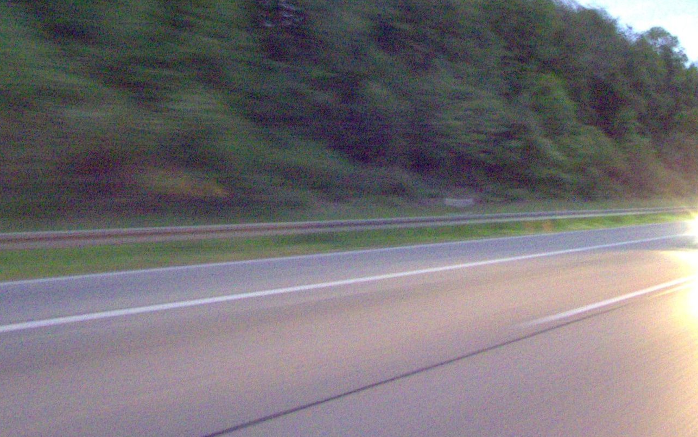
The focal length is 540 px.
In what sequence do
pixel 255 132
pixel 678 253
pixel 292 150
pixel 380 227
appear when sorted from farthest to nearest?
pixel 255 132 → pixel 292 150 → pixel 380 227 → pixel 678 253

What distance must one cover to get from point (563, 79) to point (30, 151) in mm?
43708

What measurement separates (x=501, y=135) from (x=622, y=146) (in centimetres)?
1876

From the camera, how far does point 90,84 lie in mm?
20852

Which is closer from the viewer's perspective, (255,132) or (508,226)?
(508,226)

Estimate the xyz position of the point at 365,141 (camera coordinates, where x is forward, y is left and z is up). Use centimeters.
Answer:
(3293, -99, 458)

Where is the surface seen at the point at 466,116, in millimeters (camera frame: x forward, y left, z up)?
(35667, -7911, 6576)

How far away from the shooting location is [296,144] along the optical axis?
29793 mm

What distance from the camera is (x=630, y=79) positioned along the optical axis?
5919cm

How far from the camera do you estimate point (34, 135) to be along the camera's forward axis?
1853 centimetres

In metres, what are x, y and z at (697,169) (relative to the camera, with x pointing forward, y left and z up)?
(63.15, -41.86, 5.66)

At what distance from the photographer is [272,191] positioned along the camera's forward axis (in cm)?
2365

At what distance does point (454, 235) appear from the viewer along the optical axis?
59.3ft

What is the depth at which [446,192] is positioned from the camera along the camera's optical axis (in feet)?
115

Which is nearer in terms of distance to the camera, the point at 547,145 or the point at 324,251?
the point at 324,251

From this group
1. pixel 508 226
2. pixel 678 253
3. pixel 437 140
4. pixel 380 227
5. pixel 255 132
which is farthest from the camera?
pixel 437 140

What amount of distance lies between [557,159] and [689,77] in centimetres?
4492

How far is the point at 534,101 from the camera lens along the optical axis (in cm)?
4769

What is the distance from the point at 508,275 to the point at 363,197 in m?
19.0

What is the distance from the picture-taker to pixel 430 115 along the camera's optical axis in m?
37.0

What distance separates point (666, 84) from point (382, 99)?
5974cm

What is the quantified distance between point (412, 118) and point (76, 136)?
66.0 feet

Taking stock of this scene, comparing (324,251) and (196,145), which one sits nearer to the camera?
(324,251)
